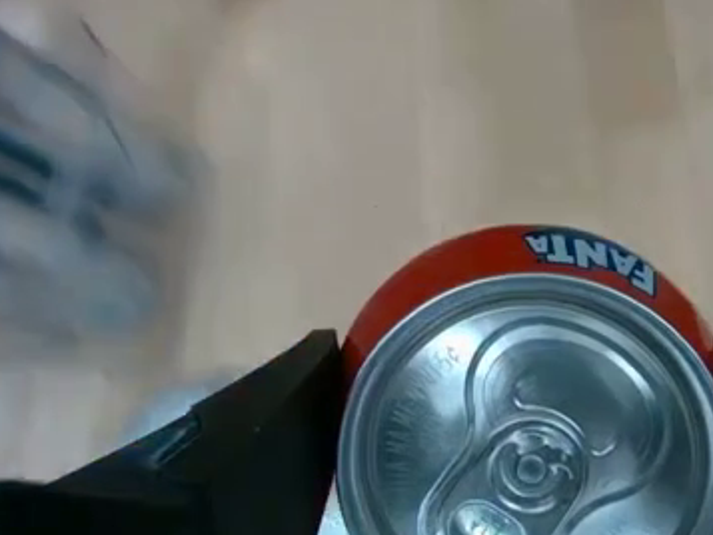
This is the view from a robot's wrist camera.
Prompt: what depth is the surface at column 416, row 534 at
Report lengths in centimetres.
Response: 8.2 cm

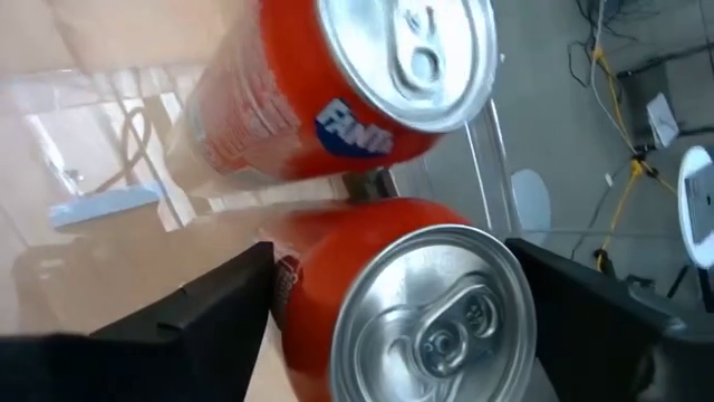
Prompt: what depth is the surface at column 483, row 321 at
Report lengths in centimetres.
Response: 8.5 cm

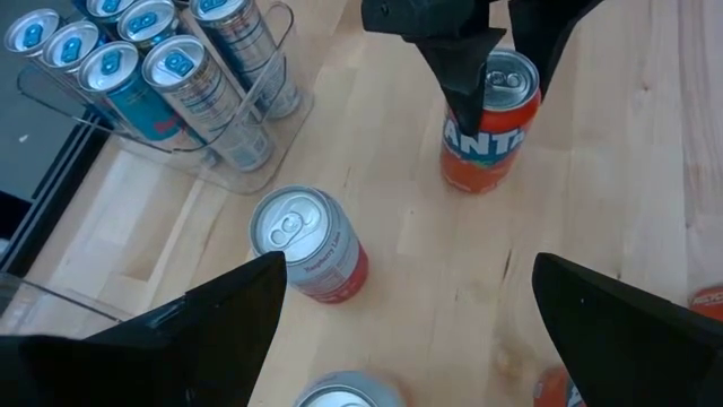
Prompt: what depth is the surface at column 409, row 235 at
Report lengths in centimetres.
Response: 34.5 cm

